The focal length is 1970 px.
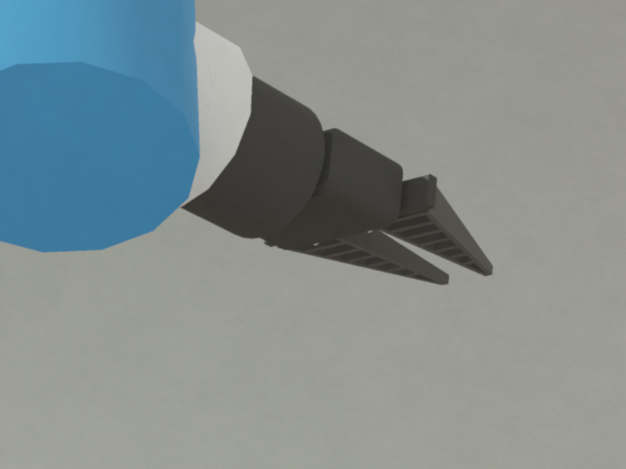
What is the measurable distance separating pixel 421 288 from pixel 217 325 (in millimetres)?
267

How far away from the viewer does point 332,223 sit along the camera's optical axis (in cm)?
91.4

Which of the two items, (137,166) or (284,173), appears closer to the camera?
(137,166)

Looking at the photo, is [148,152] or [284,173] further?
[284,173]

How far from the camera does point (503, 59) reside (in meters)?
2.80

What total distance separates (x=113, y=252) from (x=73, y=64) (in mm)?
1813

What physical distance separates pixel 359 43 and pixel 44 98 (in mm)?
2086

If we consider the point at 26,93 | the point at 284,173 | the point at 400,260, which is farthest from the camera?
the point at 400,260

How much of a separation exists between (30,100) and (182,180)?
0.241ft

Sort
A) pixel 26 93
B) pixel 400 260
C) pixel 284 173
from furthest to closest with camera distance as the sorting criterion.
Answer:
1. pixel 400 260
2. pixel 284 173
3. pixel 26 93

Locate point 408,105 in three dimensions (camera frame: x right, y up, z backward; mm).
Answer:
(132, 180, -2736)

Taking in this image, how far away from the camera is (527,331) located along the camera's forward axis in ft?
8.10

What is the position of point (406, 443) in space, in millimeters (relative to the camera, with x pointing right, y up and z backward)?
(112, -250, -2349)

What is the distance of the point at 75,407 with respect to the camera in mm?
2375

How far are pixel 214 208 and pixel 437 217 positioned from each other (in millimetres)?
117

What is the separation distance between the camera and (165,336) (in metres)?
2.45

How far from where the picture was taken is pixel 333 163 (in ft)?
2.89

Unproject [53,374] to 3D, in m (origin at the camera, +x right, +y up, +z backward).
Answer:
(-0.318, -0.171, -2.408)

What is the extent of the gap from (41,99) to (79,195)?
5.6 cm

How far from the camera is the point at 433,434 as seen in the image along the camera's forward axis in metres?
2.36

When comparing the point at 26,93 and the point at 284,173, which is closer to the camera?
the point at 26,93

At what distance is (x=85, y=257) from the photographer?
8.320 feet

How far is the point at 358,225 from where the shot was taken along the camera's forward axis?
0.91m
